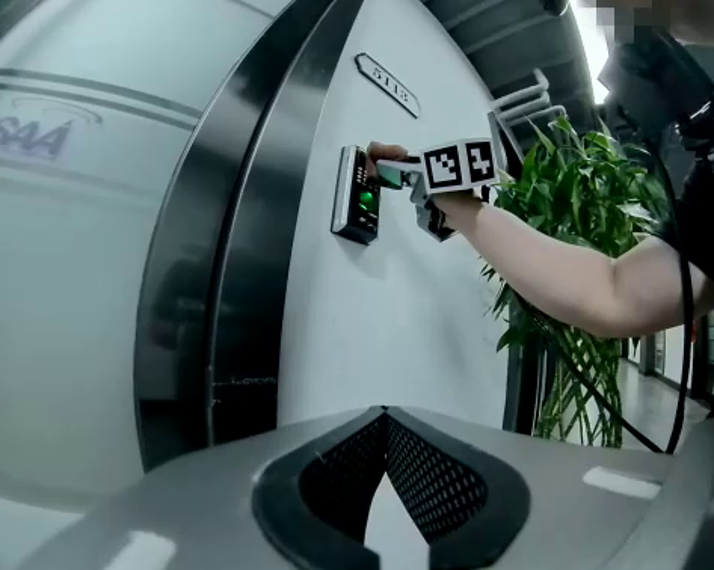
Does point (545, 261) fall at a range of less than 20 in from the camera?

yes

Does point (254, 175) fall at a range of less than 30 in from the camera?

yes

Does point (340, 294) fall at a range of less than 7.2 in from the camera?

no

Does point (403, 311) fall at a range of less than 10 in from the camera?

no

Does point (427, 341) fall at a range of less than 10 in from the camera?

no

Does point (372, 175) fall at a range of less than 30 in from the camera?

yes

